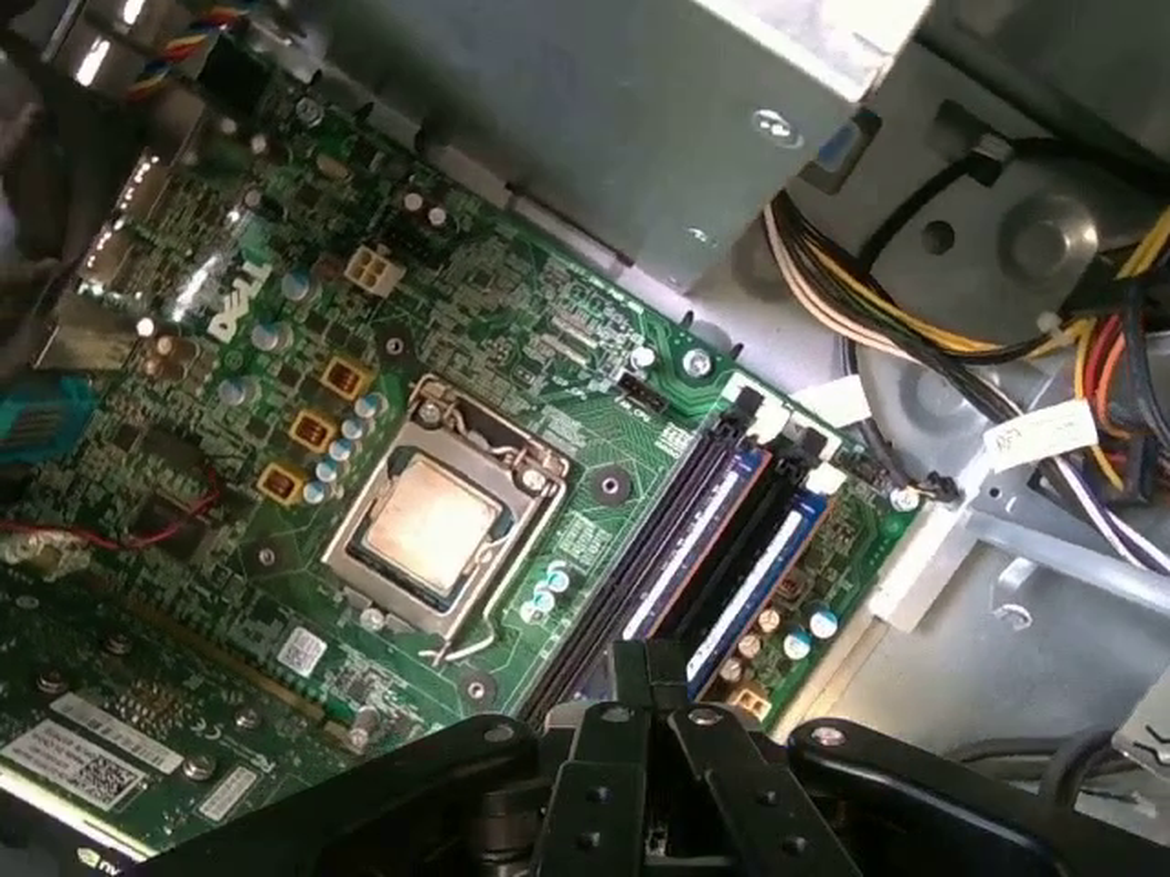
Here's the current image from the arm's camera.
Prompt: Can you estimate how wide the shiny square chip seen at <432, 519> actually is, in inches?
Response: About 1.2 in across.

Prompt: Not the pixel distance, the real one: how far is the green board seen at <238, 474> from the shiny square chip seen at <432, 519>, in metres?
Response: 0.061 m

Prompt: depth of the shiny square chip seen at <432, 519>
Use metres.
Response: It's about 0.209 m away.

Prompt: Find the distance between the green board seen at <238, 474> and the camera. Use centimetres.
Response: The camera is 21.5 cm from the green board seen at <238, 474>.

